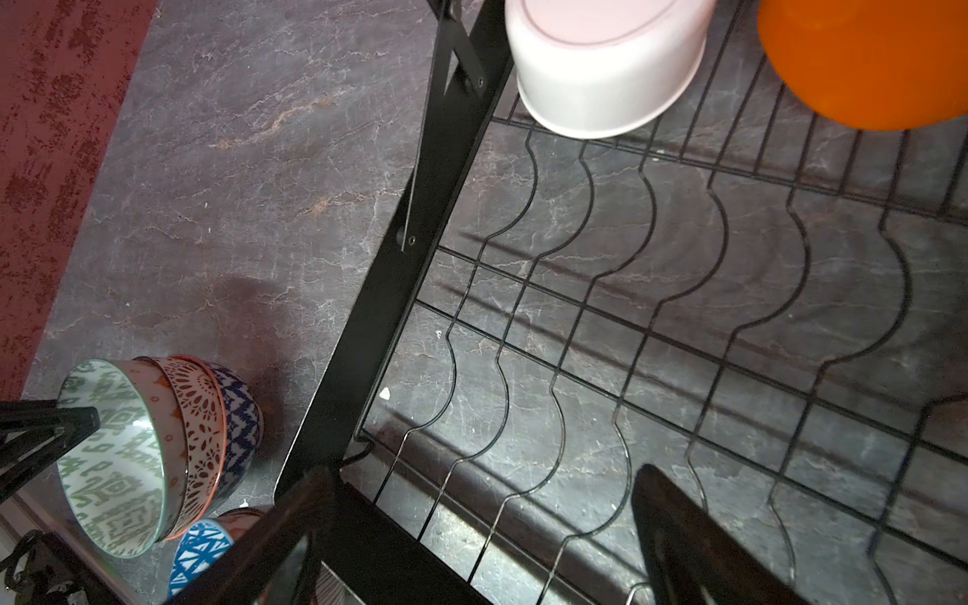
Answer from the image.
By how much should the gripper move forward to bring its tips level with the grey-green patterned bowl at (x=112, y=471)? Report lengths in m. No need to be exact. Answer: About 0.11 m.
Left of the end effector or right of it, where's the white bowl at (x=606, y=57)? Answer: Right.
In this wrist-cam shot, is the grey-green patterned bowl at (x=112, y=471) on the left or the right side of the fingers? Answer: Left.
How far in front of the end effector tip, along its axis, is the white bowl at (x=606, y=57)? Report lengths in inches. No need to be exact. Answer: About 5 in.
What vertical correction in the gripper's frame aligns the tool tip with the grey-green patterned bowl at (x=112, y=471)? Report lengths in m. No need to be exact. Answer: 0.13 m down.
